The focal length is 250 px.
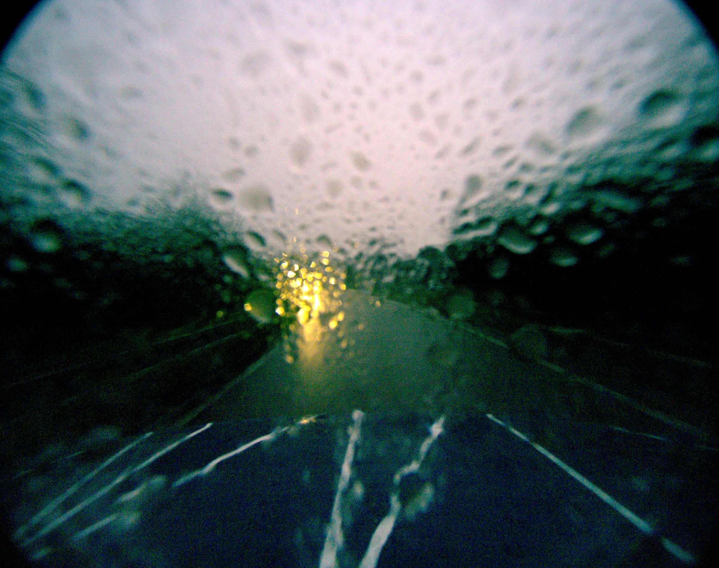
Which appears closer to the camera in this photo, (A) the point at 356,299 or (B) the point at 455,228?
(A) the point at 356,299

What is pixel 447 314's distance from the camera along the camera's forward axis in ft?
42.4

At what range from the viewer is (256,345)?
6.91 metres

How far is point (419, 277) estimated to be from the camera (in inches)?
2917

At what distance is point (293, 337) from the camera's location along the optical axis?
8.28 meters

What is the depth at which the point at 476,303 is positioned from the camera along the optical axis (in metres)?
17.8

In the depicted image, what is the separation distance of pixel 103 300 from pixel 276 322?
297 inches

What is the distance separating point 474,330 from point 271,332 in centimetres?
697

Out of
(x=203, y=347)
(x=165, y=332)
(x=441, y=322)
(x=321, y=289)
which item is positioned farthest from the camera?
(x=321, y=289)

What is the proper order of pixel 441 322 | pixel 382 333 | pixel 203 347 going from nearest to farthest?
pixel 203 347
pixel 382 333
pixel 441 322

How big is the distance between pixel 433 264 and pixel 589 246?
1815 inches

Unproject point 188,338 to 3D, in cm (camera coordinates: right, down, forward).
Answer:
(-459, 138, 672)

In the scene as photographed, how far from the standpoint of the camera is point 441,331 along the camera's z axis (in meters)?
8.83

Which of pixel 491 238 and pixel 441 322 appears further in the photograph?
pixel 491 238

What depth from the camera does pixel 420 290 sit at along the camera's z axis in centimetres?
4224

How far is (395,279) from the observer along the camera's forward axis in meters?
76.7

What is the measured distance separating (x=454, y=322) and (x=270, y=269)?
29.9 m

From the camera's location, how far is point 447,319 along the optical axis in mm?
11011

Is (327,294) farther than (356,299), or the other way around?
(327,294)

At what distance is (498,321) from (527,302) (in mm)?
4254

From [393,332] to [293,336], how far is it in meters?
3.52

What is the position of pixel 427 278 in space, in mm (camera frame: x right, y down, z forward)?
(19243, -2288, 72893)

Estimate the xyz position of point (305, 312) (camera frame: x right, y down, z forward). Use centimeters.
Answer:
(-319, 151, 1458)
